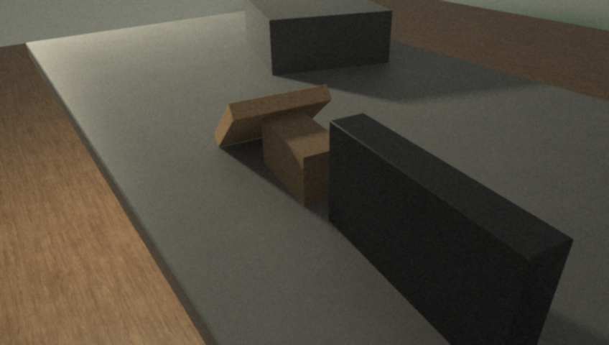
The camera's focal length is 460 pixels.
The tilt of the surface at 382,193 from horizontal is 90°.
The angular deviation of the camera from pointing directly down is 60°.
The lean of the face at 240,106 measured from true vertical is 41°.
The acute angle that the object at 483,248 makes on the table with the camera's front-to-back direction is 27°.
